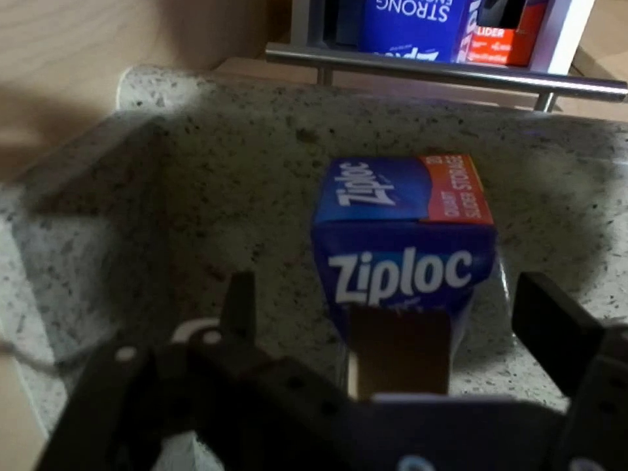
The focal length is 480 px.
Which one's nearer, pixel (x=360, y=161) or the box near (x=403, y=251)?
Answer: box near (x=403, y=251)
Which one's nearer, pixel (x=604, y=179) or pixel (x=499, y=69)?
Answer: pixel (x=604, y=179)
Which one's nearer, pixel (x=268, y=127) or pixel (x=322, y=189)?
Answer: pixel (x=322, y=189)
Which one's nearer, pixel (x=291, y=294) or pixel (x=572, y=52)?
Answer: pixel (x=291, y=294)
